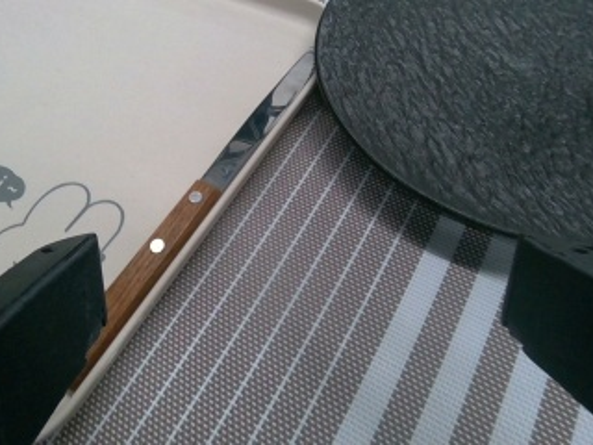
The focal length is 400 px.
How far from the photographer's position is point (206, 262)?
0.571 feet

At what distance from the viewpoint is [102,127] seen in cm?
20.8

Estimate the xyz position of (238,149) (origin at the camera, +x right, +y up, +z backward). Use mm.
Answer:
(-28, 35, -192)

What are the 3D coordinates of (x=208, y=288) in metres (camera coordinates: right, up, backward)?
(-0.038, -0.028, -0.169)

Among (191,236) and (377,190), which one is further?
(377,190)

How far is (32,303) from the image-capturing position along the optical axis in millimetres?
63

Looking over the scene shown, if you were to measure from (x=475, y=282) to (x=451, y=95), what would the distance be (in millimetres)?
93

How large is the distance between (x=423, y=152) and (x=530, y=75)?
0.267ft

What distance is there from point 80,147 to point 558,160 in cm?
22.8

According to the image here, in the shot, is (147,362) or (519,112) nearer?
(147,362)

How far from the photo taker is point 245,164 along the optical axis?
0.614 feet

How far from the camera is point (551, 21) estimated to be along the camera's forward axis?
0.23 meters

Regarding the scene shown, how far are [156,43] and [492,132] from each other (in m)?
0.19

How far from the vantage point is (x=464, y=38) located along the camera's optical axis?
8.76 inches

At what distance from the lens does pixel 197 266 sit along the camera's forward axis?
17.3 cm

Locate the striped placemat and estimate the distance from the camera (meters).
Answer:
[317,334], 0.160 meters

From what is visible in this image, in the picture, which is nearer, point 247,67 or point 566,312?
point 566,312

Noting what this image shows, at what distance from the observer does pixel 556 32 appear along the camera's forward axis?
8.81 inches

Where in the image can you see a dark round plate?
(503, 102)
